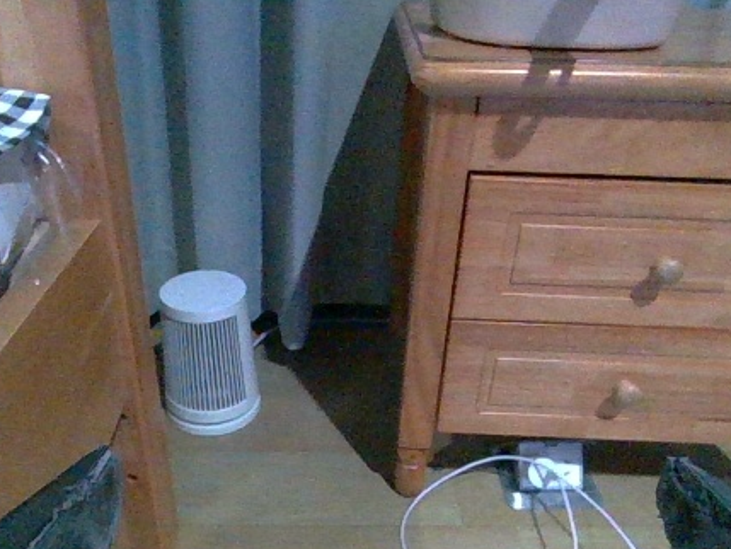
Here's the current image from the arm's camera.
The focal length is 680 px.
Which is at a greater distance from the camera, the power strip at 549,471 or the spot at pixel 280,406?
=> The spot at pixel 280,406.
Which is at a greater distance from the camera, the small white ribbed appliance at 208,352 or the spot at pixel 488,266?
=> The small white ribbed appliance at 208,352.
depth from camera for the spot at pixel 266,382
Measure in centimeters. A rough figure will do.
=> 105 cm.
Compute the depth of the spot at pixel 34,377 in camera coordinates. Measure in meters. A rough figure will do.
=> 0.39 m.
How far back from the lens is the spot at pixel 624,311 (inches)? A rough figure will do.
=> 27 in.
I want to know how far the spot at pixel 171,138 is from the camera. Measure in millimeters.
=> 939 mm.
